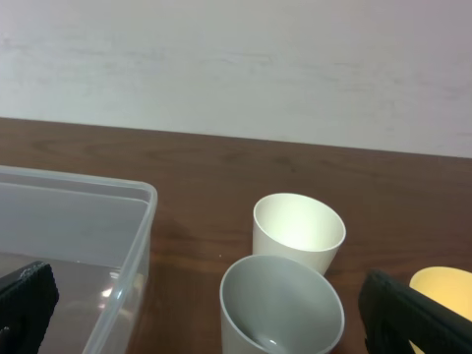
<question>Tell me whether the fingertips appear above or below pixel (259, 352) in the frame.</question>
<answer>The fingertips appear above pixel (259, 352) in the frame.</answer>
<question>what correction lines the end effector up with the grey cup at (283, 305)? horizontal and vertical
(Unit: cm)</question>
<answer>It needs 6.1 centimeters right and 11.8 centimeters down.</answer>
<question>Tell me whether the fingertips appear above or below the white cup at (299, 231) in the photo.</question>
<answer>In the photo, the fingertips are below the white cup at (299, 231).</answer>
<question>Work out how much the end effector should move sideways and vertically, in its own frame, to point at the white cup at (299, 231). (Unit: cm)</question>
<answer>Shift 9.1 centimeters right and 10.4 centimeters down.</answer>
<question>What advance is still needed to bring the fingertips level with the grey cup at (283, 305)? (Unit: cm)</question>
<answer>Something like 10.7 centimeters.</answer>
